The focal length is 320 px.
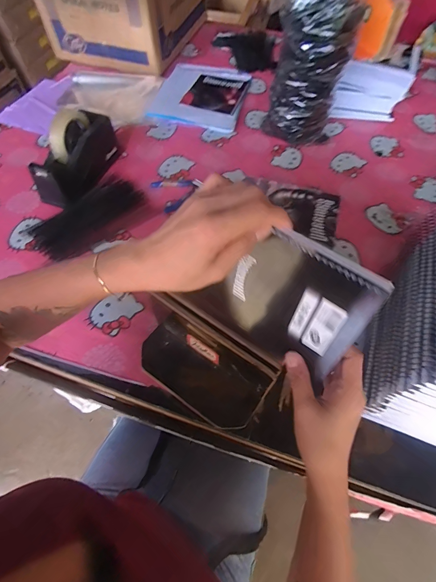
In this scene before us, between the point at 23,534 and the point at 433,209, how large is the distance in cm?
82.7

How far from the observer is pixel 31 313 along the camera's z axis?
1.094 ft

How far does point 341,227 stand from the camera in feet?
2.18

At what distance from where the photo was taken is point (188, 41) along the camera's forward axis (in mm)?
1090

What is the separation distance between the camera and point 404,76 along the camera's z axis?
2.486 ft

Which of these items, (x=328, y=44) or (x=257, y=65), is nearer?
(x=328, y=44)

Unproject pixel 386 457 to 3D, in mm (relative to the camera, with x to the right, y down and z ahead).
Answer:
(239, 236, 453)

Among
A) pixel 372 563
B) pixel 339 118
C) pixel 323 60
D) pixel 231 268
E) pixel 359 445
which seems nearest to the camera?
pixel 231 268

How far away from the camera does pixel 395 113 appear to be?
2.833 feet

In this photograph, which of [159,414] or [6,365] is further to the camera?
[6,365]

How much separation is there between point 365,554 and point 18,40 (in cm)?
322.5

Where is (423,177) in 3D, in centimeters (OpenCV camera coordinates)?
(47.5, -26.2, 73.9)

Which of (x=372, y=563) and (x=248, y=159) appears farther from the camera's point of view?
(x=372, y=563)

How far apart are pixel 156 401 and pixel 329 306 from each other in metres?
0.32

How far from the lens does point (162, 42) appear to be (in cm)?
91.2

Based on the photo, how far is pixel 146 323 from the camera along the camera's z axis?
0.53 meters

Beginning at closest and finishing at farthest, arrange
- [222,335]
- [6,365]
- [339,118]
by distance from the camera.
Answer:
1. [222,335]
2. [6,365]
3. [339,118]

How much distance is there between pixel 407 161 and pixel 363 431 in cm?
64.1

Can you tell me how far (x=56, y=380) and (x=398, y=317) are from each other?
521mm

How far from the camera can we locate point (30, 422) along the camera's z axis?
132.2cm

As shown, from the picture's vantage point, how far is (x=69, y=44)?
96.5 centimetres

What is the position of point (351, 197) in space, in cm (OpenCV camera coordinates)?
(29.5, -20.6, 70.5)

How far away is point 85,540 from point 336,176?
2.533 feet
